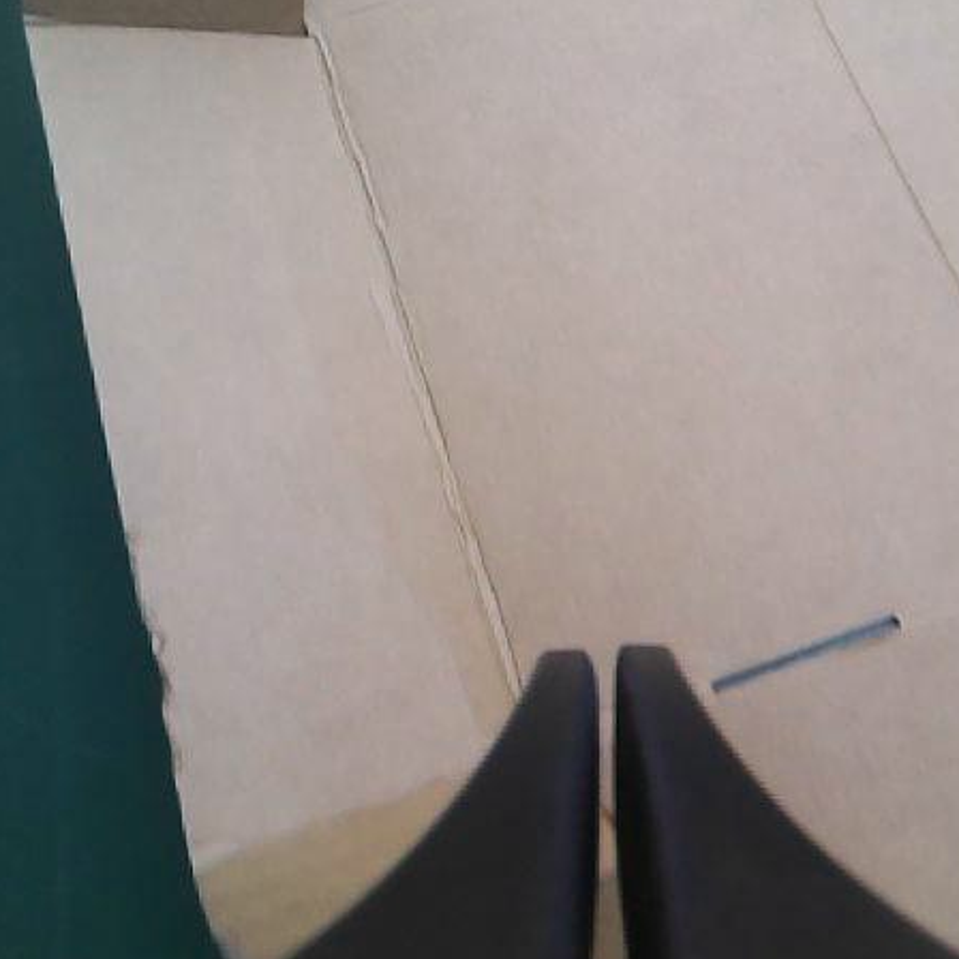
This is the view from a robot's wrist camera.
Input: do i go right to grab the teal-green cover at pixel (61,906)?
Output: no
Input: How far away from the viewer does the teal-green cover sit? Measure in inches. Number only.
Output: 12.8
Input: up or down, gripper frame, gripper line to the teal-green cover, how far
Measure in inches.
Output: down: 6.9
